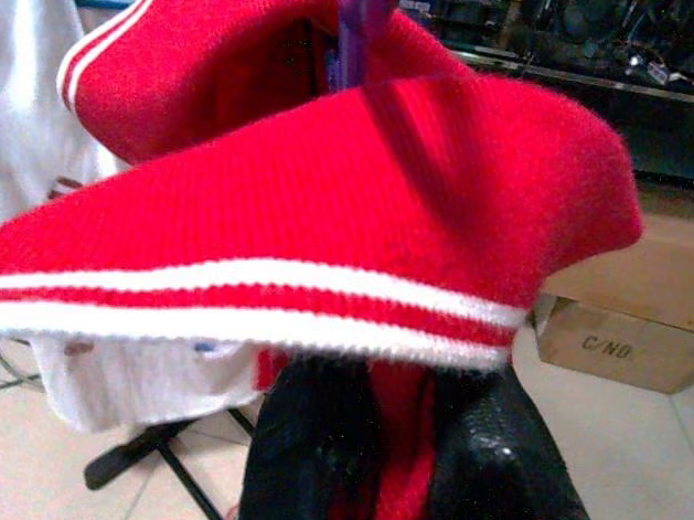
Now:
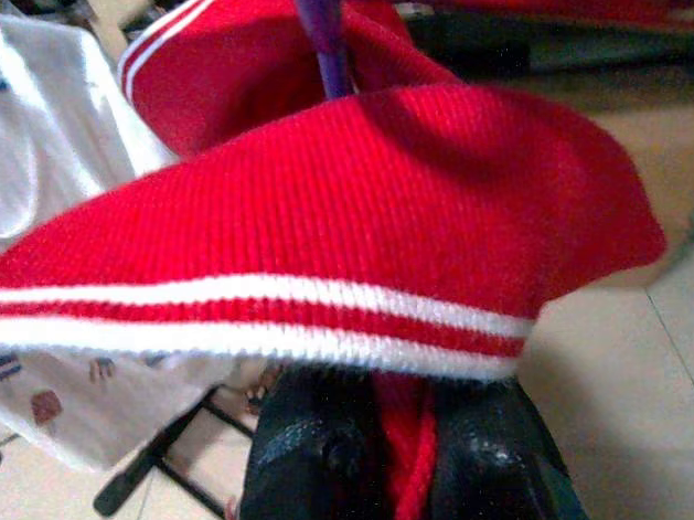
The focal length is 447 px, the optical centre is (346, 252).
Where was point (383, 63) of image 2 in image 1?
moved
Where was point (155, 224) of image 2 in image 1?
moved
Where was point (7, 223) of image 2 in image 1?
hidden
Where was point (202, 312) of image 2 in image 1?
moved
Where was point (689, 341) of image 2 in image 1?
out of view
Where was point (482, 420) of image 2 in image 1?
on the gripper
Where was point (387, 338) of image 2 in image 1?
moved
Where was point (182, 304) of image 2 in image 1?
moved
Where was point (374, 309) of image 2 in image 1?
moved
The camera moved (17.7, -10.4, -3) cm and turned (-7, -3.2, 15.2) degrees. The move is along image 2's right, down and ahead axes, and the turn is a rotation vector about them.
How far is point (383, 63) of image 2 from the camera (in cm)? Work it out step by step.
In image 1: it moved, so can't triangulate
Depth ≈ 8.1 cm
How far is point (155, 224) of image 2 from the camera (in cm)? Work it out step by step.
In image 1: it moved, so can't triangulate
Depth ≈ 5.5 cm
